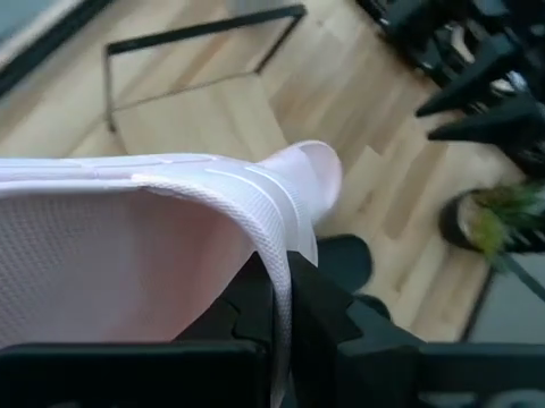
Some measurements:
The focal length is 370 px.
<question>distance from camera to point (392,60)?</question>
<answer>66.3 centimeters.</answer>
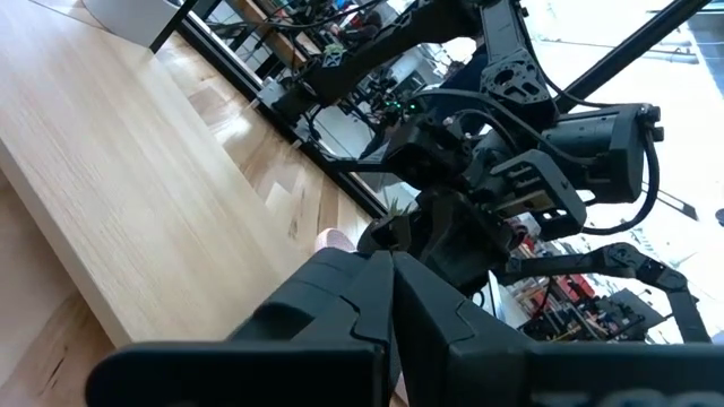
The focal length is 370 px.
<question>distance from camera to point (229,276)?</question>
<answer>26.4 centimeters.</answer>
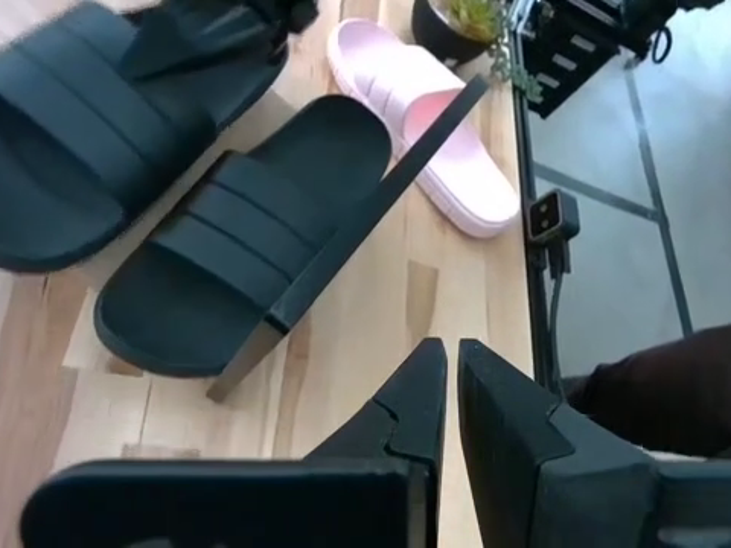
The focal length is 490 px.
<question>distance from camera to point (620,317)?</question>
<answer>173.9 centimeters.</answer>
